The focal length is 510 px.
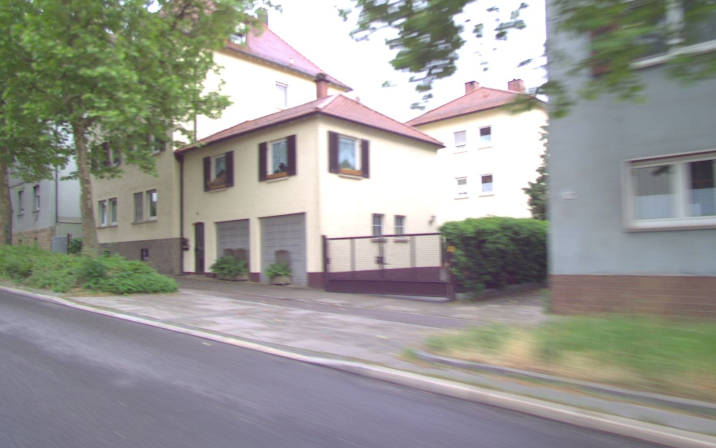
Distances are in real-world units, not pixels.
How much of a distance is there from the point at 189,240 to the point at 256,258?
473cm

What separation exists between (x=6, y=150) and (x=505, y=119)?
24158mm

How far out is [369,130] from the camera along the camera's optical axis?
18.5 meters

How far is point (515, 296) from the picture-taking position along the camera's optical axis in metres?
14.7

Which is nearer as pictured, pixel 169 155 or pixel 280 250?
pixel 280 250

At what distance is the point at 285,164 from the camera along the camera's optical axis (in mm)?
17982

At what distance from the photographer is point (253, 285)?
59.9 ft

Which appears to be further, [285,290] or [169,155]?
[169,155]

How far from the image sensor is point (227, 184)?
65.3ft

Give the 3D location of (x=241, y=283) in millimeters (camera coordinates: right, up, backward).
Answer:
(-4290, -2138, -18976)

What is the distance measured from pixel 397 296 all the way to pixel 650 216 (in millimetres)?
7054

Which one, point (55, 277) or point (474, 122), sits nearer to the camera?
point (55, 277)

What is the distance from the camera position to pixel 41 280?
13.9 metres

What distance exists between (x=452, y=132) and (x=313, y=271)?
58.1 feet

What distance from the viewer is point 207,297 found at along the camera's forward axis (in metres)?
13.6

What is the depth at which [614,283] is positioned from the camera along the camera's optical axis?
33.2 feet

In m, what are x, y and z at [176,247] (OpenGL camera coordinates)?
(-7.78, -0.97, -22.04)

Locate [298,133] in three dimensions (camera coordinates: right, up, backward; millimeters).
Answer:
(-1988, 2973, -17254)

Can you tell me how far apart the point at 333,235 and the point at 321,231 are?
1.79ft

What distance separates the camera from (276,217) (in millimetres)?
18067

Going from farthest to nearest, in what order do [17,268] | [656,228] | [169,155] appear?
[169,155] → [17,268] → [656,228]

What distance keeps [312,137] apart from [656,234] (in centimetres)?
1059

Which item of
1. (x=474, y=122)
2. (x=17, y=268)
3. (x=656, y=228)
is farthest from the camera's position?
(x=474, y=122)
